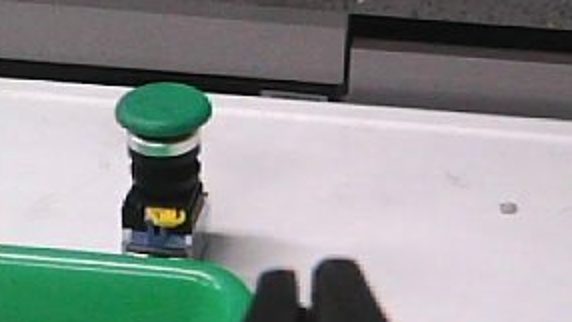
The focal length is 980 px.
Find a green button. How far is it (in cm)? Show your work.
Pixel: (167, 109)
Opposite edges: (117, 111), (211, 111)
Span in the image = 211 - 117 = 94 px
Real span ≈ 3.7 cm
Distance from the camera = focal length * real span / span in the image = 980 * 3.7 / 94 = 38.6 cm
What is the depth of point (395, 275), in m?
0.422
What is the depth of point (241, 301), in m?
0.366
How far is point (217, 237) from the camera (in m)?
0.443
